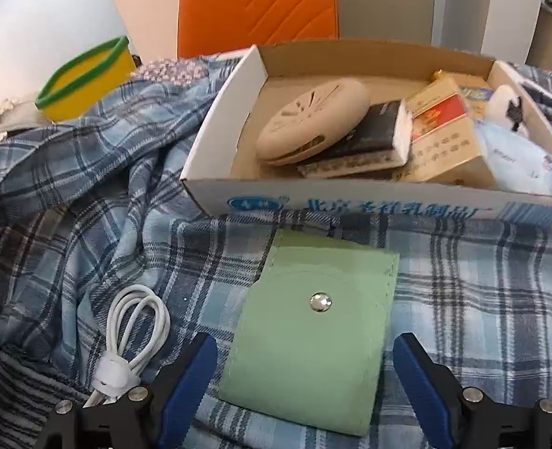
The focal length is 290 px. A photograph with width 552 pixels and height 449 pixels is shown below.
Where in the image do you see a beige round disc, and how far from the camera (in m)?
(314, 119), 0.147 m

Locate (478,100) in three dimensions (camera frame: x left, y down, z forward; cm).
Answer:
(-16.2, -11.1, 17.7)

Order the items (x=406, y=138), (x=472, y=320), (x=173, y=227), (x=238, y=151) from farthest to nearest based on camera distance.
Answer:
(x=238, y=151) → (x=173, y=227) → (x=406, y=138) → (x=472, y=320)

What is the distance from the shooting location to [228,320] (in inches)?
5.61

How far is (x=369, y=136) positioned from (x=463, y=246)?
0.265 ft

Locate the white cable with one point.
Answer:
[114, 376]

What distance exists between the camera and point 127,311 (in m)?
0.139

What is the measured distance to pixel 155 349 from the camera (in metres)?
0.128

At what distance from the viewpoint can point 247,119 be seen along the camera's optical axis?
23.0 centimetres

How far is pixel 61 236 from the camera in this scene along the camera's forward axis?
18.2 centimetres

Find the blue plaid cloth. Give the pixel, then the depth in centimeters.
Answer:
(514, 319), 10.6 centimeters

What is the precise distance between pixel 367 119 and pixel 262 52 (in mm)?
161

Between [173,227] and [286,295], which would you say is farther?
[173,227]

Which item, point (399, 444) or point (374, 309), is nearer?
point (399, 444)

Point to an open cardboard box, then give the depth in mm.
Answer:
(379,208), 138 mm

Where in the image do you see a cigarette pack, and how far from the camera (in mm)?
[444,138], 125 mm

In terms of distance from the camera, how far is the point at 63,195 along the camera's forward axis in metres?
0.159

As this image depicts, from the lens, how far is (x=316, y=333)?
0.405ft

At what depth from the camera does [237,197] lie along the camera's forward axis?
5.95 inches

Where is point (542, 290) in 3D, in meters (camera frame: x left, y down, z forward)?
(-0.154, 0.033, 0.108)

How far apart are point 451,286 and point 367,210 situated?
61 millimetres

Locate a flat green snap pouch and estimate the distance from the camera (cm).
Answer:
(319,328), 12.5 cm

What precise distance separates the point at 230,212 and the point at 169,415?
0.379 ft
